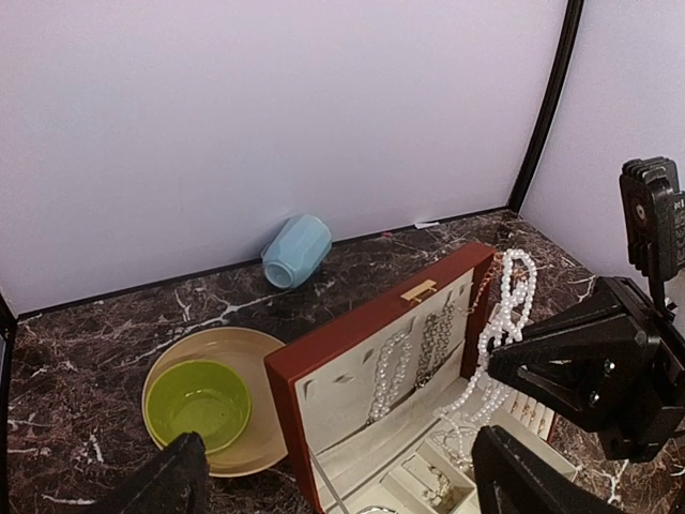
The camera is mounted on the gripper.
> In this gripper-camera view, which is farther from the fingertips: the gold clasp at pixel (x=426, y=288) or the green bowl at pixel (x=200, y=396)?
green bowl
> Which is farther from the gripper's fingertips, the case at pixel (x=355, y=465) or the plate at pixel (x=241, y=348)?
plate
